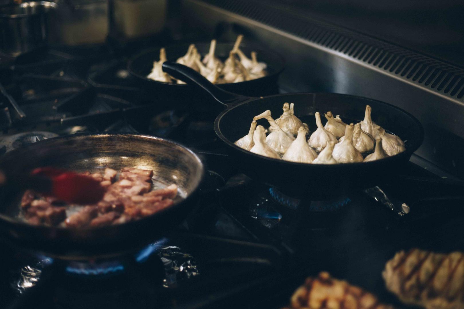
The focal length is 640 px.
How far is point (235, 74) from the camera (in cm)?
118.0
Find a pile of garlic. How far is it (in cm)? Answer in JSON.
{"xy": [319, 140], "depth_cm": 92.5}
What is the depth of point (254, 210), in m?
0.909
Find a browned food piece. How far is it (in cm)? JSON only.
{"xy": [45, 213], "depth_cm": 78.7}
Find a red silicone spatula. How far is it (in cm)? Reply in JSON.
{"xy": [70, 186], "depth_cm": 74.6}
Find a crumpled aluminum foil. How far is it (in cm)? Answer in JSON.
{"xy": [177, 265], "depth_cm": 82.1}
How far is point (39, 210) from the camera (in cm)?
79.6
